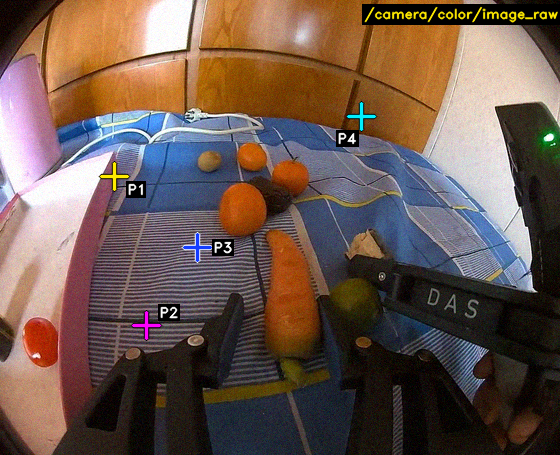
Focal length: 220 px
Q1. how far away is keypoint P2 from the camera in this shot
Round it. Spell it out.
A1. Ten centimetres

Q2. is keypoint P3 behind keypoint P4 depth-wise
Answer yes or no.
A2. No

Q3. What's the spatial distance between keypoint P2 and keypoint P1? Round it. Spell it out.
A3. Eighteen centimetres

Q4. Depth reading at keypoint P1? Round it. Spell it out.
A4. Eighteen centimetres

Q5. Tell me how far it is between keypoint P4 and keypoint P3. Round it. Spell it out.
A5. Fifty-five centimetres

